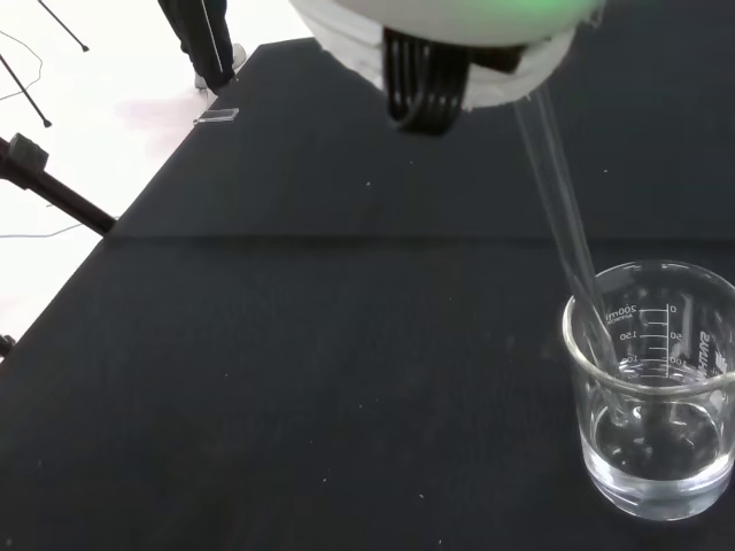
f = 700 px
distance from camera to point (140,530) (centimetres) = 38.0
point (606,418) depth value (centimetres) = 28.8
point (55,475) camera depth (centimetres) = 42.3
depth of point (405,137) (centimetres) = 60.0
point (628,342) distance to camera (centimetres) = 32.0
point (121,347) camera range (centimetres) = 49.4
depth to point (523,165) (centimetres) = 52.6
